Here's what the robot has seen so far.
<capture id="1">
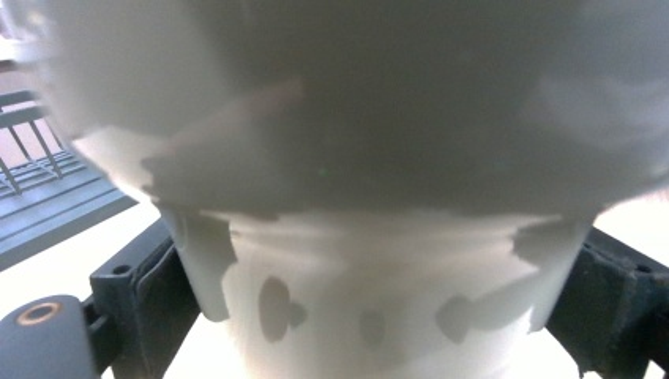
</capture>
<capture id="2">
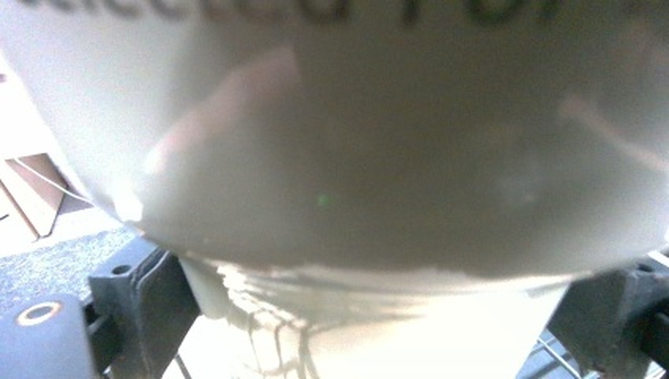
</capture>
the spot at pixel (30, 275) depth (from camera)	1127 mm
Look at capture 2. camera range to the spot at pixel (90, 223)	1324 mm
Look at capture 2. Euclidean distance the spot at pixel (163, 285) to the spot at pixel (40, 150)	1438 mm
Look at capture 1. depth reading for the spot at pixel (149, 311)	68 mm
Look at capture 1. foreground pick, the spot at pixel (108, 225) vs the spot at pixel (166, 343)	the spot at pixel (166, 343)
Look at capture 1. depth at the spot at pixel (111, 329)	65 mm
